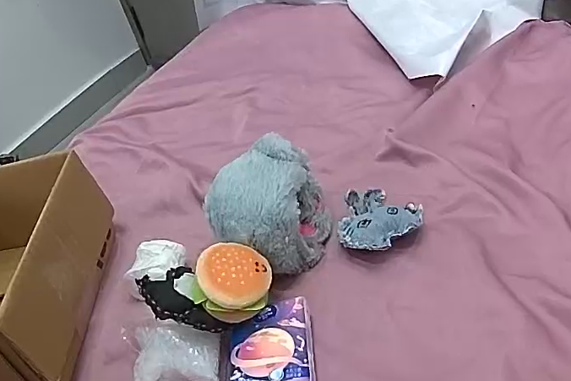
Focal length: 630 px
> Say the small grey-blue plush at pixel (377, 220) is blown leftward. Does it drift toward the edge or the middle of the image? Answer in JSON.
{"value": "the middle"}
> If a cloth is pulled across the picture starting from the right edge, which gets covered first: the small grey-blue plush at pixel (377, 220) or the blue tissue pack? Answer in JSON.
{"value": "the small grey-blue plush"}
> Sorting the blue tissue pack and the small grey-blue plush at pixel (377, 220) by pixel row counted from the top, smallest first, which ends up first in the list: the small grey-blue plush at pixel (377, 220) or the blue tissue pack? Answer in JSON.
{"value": "the small grey-blue plush"}
